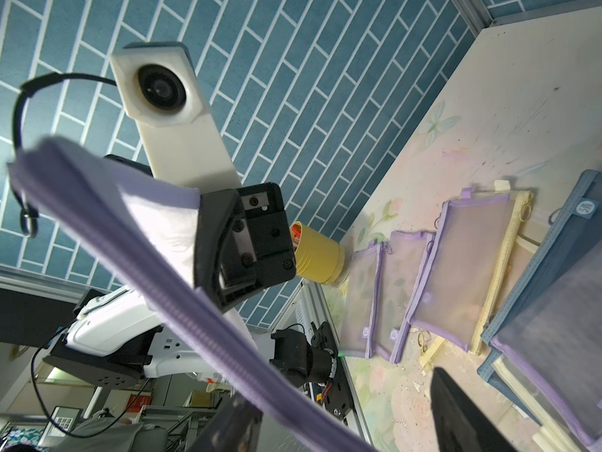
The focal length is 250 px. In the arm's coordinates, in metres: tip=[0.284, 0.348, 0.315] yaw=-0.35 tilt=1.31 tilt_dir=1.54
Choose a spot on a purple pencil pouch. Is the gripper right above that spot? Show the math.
Purple pencil pouch: pixel (408, 247)
Going straight down, the gripper lands at: (571, 428)
Gap right in the image ≈ -0.135 m
Gap up in the image ≈ 0.274 m
Image right, in the arm's axes = (cos(yaw), sin(yaw)) = (cos(-0.35), sin(-0.35)) = (0.939, -0.343)
Image up, in the arm's axes = (-sin(yaw), cos(yaw)) = (0.343, 0.939)
Move = gap right · image right + gap up · image up = -0.135 · (0.939, -0.343) + 0.274 · (0.343, 0.939) = (-0.033, 0.304) m
New position = tip + move = (0.284, 0.348) + (-0.033, 0.304) = (0.251, 0.652) m
Distance to move = √((-0.033)² + 0.304²) = 0.306 m
Lined up (within 0.02 m)? 0.306 ≥ 0.02, so no
